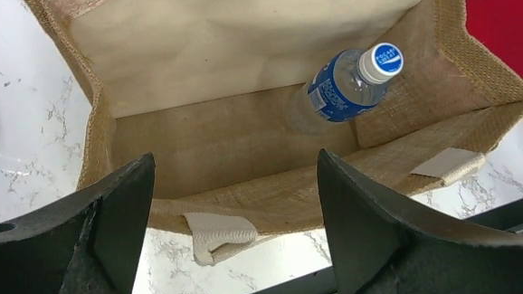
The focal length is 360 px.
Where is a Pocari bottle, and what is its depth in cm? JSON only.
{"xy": [351, 85], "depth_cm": 32.4}
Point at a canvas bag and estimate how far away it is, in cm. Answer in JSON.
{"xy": [188, 37], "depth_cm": 36.2}
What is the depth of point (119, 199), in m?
0.104
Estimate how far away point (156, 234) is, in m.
0.429
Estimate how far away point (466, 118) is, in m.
0.290
